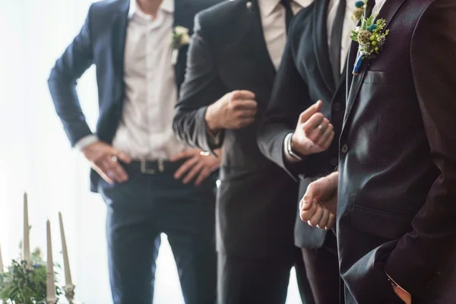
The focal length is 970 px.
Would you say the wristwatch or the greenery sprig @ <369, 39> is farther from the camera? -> wristwatch
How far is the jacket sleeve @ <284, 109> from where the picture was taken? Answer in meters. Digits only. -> 2.72
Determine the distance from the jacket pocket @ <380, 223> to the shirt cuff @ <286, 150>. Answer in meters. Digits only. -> 0.49
